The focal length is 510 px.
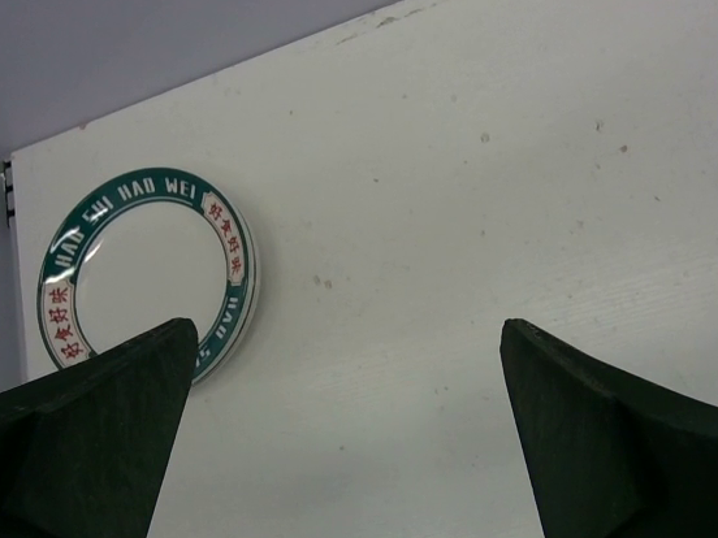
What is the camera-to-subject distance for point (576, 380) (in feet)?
0.314

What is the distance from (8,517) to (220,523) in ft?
1.238

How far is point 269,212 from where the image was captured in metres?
0.453

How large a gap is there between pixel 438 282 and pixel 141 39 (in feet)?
1.094

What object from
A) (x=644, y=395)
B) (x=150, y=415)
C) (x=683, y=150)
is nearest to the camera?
(x=644, y=395)

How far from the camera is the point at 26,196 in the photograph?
52.3 centimetres

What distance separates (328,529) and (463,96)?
368mm

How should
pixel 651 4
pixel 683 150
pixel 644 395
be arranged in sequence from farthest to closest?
pixel 651 4 → pixel 683 150 → pixel 644 395

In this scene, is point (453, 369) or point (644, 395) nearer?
point (644, 395)

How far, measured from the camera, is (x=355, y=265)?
0.424 metres

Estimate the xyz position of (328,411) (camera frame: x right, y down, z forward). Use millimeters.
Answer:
(-24, 113, 404)

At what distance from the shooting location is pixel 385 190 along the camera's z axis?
0.432 meters

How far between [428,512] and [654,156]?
321 mm

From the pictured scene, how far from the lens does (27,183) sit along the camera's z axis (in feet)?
1.726

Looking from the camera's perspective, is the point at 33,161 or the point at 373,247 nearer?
the point at 373,247

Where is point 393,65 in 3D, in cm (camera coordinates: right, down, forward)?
(3.1, -18.3, 45.6)

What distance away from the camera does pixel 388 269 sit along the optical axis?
1.368ft

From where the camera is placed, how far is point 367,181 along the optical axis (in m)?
0.438

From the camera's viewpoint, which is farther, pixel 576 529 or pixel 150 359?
pixel 150 359

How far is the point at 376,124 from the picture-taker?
447 millimetres

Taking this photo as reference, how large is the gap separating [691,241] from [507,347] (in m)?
0.305

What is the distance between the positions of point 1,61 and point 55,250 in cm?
16.4

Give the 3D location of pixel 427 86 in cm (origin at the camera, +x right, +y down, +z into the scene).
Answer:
(6.0, -16.0, 44.3)
